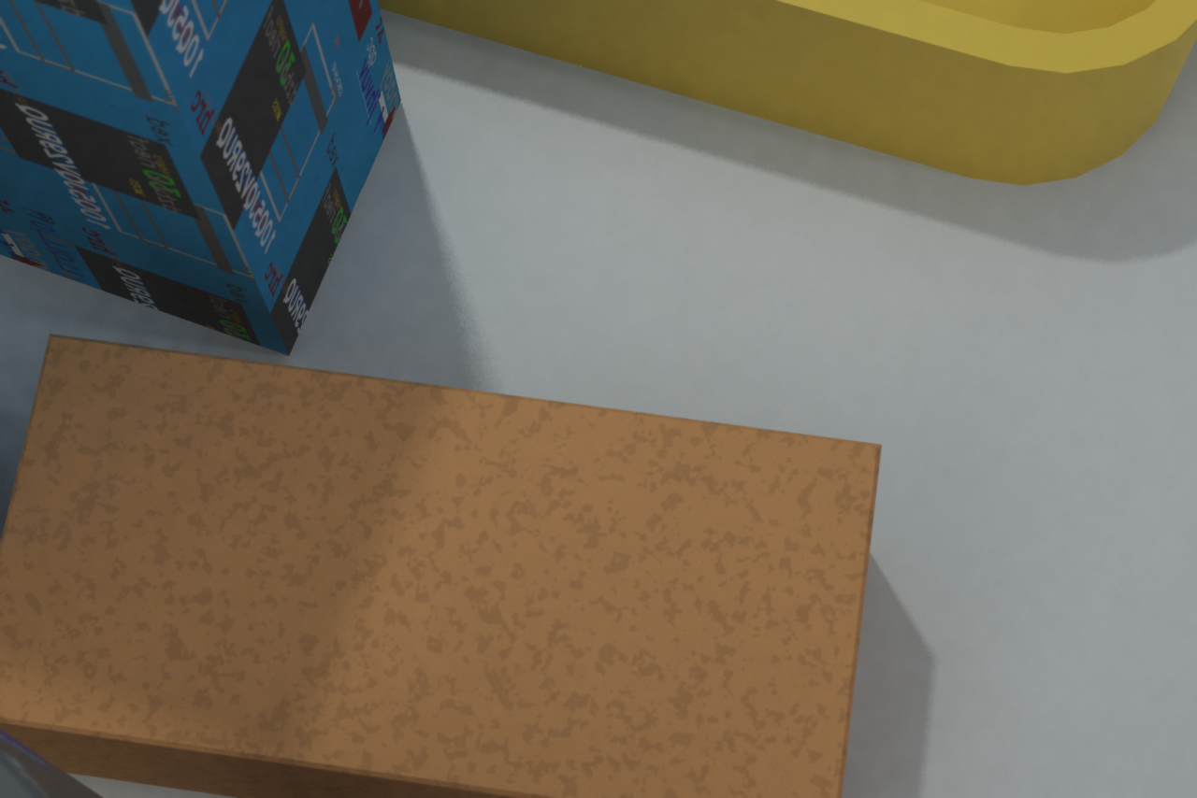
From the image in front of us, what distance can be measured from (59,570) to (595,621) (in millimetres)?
90

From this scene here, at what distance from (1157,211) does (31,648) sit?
0.234m

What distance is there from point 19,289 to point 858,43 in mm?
173

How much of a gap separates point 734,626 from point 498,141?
0.438 ft

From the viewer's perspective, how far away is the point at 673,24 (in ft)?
1.461

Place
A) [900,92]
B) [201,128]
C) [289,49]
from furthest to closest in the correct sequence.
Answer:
[900,92], [289,49], [201,128]

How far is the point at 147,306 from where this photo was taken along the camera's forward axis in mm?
461

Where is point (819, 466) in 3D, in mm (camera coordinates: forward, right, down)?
(391, 37, 11)

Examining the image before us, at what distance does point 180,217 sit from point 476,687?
0.096m

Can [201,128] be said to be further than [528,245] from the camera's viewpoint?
No

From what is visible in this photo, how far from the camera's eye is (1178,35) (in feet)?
1.376

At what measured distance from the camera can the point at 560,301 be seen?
18.11 inches

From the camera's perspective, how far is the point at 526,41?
0.473m

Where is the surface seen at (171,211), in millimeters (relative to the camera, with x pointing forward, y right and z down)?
(398, -73, -32)

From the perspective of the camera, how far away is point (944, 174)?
1.532 feet

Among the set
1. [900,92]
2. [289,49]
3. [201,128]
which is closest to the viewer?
[201,128]

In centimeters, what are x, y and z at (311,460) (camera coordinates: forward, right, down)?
(39.3, -4.9, 1.0)

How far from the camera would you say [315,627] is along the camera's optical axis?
38.4 centimetres

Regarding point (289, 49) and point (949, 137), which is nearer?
point (289, 49)

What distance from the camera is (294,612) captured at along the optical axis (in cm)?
38.5

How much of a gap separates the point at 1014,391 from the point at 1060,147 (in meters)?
0.048

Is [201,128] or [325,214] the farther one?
[325,214]

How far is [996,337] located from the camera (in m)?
0.456
